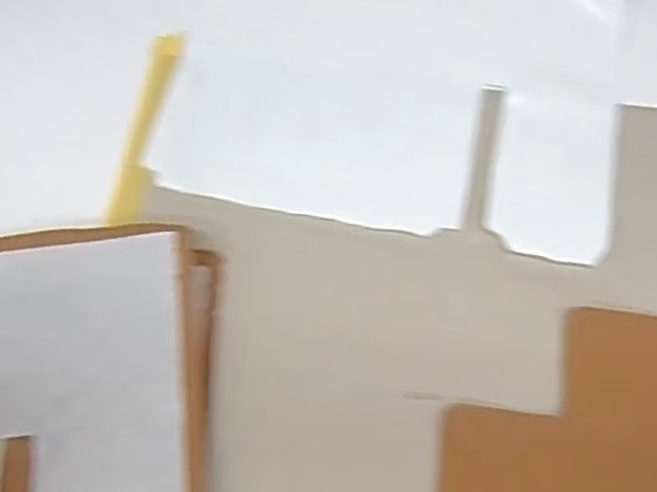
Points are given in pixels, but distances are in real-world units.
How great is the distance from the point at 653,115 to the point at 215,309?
0.825ft

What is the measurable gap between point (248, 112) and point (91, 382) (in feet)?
0.520

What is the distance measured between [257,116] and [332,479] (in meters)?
0.189

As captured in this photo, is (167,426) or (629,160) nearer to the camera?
(167,426)

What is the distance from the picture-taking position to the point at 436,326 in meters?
0.348

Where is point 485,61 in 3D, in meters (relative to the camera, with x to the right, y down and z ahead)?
(0.086, -0.101, 0.409)

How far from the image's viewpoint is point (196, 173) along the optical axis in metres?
0.382

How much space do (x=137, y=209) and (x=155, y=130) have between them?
4.7cm

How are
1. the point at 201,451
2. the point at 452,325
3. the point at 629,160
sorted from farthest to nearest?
the point at 629,160
the point at 452,325
the point at 201,451

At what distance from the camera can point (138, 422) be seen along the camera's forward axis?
1.050 ft

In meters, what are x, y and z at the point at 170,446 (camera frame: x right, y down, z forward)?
(-0.065, 0.082, 0.314)

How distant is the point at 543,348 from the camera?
0.345 metres

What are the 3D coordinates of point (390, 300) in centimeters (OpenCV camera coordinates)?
(2.9, 2.6, 35.1)

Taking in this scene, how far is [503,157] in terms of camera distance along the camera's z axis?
1.263 ft

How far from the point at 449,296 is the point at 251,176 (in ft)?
0.380

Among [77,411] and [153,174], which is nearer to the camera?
[77,411]

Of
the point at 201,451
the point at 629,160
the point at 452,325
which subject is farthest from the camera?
the point at 629,160

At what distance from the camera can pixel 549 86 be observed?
1.320 feet

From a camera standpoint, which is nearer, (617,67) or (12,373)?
(12,373)

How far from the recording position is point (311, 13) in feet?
1.393

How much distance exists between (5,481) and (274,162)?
18.7 centimetres

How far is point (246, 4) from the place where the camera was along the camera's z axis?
0.426 m

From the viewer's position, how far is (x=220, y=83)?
405mm
